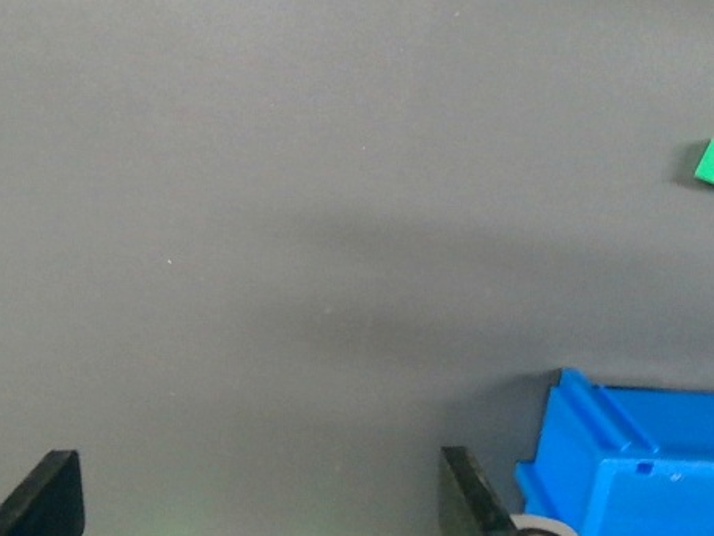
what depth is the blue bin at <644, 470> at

~0.489 m

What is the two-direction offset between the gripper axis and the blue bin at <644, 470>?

0.287 m to the right, 0.138 m down

